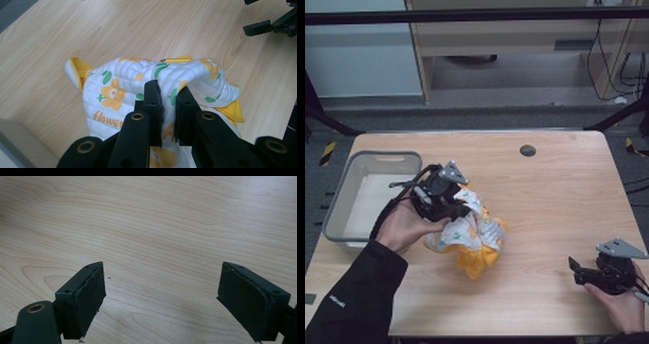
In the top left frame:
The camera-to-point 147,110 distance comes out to 7.8 centimetres.
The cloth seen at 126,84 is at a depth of 14.8 centimetres.
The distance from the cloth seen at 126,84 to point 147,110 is 7.4 centimetres.
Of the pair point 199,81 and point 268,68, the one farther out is point 268,68.
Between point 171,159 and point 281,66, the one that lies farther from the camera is point 281,66.
